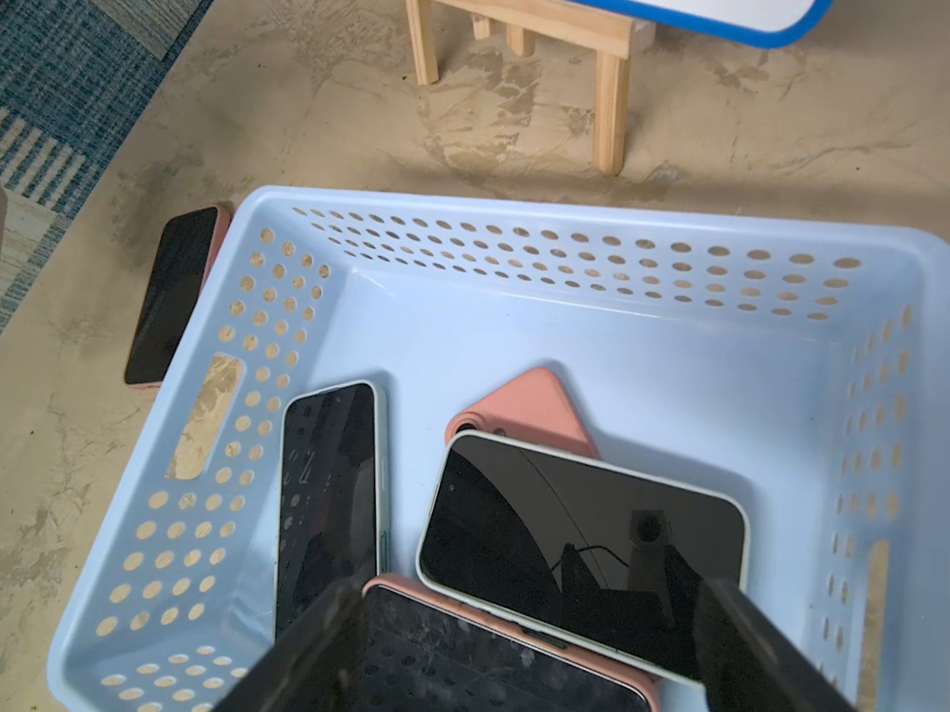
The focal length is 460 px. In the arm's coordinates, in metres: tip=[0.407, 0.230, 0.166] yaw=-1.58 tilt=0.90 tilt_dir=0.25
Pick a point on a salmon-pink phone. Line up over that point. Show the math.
Salmon-pink phone: at (471, 689)
Where the gripper would land: (620, 580)
Offset right in the picture ≈ -0.074 m
Offset up in the picture ≈ -0.046 m
Picture right, in the arm's axes = (cos(yaw), sin(yaw)) = (cos(-1.58), sin(-1.58)) = (-0.009, -1.000)
Picture up, in the arm's axes = (-sin(yaw), cos(yaw)) = (1.000, -0.009)
Move = offset right × picture right + offset up × picture up = -0.074 × (-0.009, -1.000) + (-0.046) × (1.000, -0.009) = (-0.045, 0.074) m
Target = tip + move = (0.407, 0.230) + (-0.045, 0.074) = (0.362, 0.304) m
Distance to move = √((-0.045)² + 0.074²) = 0.087 m
Lined up to begin with (within 0.02 m)? 0.087 ≥ 0.02, so no
